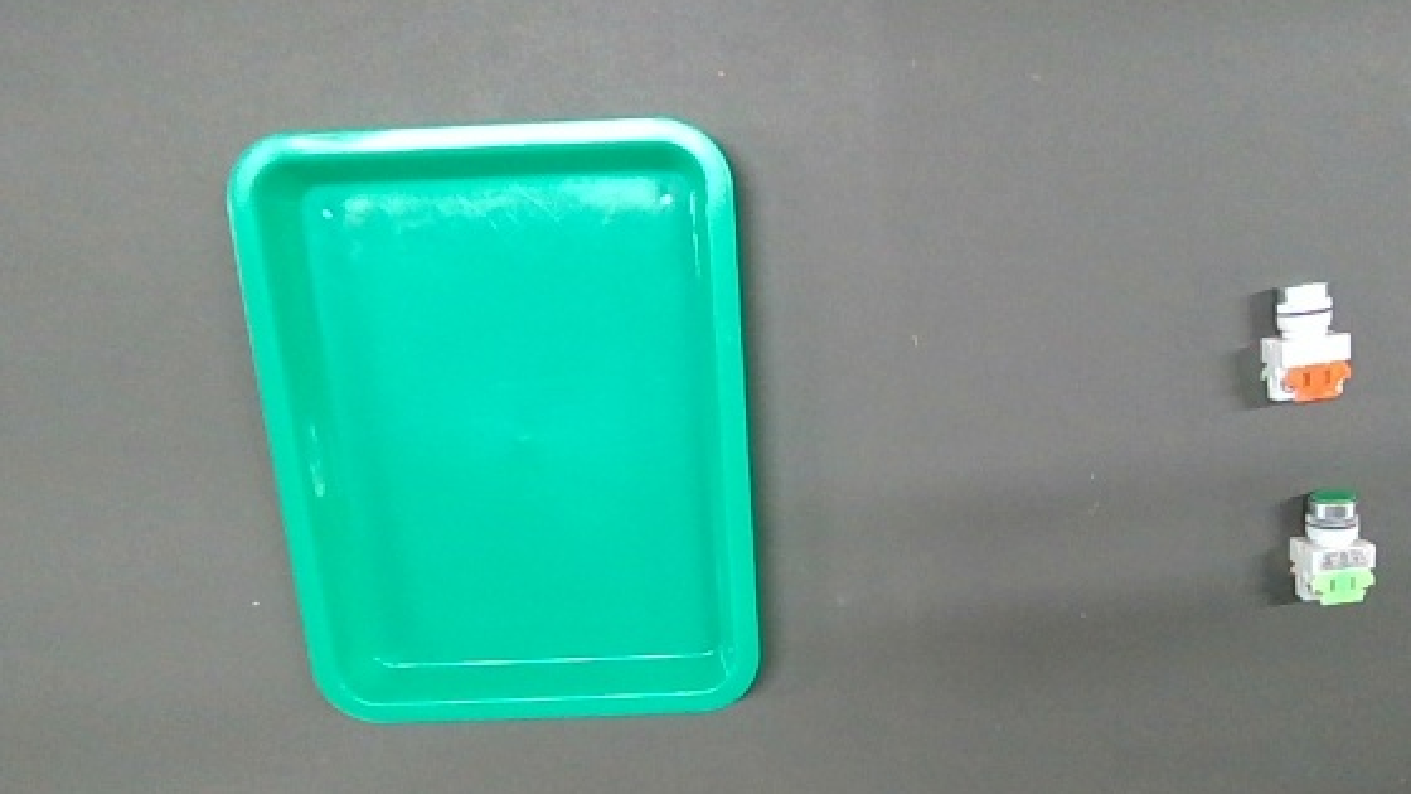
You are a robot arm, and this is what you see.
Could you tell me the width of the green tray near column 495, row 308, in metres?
0.263 metres
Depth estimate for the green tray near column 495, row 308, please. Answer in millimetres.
545 millimetres
